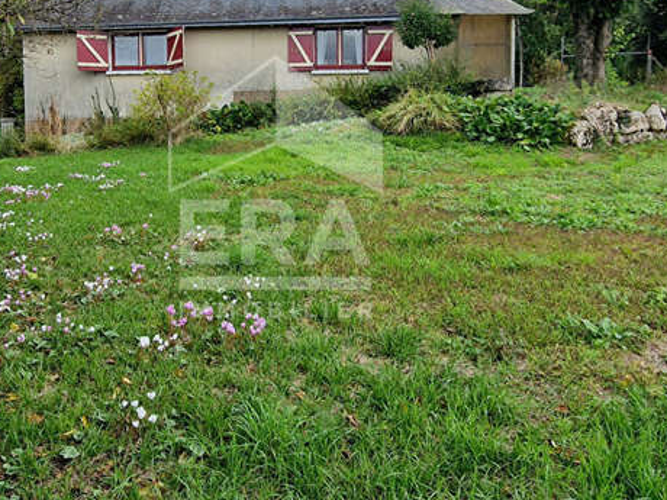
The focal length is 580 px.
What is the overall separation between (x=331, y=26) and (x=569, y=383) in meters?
16.2

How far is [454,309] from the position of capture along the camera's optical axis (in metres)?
3.26

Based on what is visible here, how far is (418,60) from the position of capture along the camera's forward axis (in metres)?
17.2

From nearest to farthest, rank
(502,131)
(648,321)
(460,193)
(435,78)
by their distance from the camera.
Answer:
(648,321), (460,193), (502,131), (435,78)

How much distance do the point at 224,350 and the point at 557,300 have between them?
1863 millimetres

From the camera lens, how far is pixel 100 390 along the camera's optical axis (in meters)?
2.38

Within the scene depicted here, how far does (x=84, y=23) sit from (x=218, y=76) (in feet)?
13.2

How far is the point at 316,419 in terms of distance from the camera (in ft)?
7.37

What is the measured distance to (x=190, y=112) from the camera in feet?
42.6

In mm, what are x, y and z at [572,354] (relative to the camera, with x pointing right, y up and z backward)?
(1033, -437, -2791)

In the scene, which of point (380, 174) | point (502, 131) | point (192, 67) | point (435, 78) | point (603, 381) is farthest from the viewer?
point (192, 67)

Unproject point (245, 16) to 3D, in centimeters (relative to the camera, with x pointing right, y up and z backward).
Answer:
(-270, 706, -1666)

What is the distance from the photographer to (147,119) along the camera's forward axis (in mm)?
12873

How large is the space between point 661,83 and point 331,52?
8.64 m

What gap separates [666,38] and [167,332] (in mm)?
18714

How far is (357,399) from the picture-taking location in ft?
7.97

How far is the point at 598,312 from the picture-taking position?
326 cm

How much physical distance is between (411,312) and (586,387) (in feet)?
3.23

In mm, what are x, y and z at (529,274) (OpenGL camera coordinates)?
(1210, -122, -3889)

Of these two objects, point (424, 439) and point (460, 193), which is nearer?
point (424, 439)

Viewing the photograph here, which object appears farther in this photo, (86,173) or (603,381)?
(86,173)

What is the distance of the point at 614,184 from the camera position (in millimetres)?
6929

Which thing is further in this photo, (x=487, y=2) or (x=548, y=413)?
(x=487, y=2)
